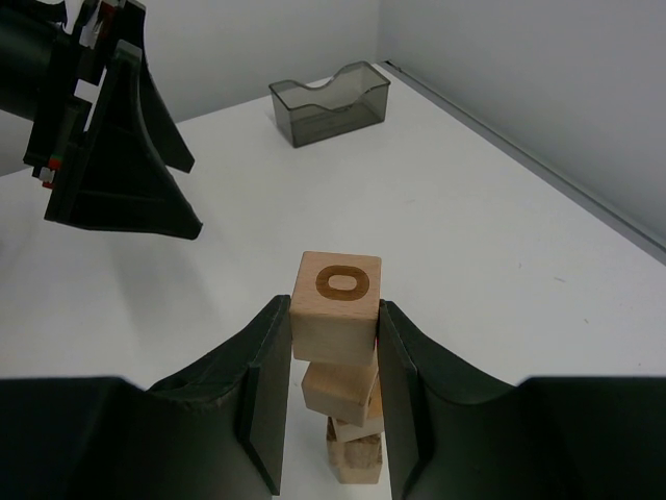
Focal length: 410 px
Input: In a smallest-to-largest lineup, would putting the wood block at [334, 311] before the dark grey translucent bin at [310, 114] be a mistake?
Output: no
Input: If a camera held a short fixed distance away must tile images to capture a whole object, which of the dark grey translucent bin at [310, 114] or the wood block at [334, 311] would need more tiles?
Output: the dark grey translucent bin
